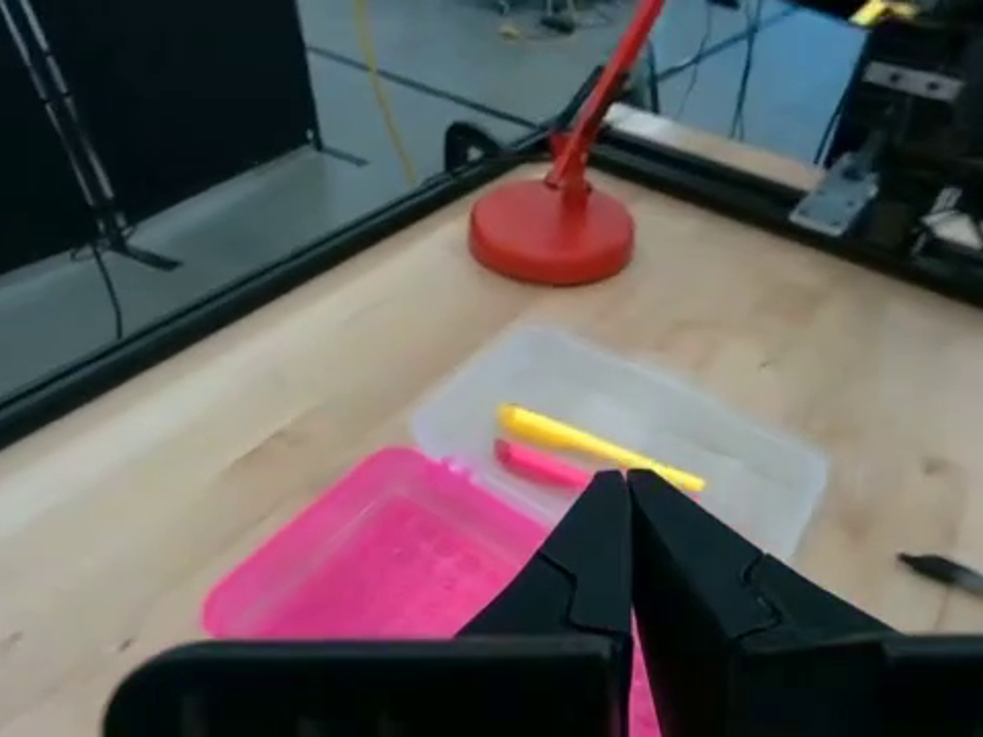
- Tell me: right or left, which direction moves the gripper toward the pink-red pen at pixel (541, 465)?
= left
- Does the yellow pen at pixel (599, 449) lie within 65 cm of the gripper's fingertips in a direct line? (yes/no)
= yes
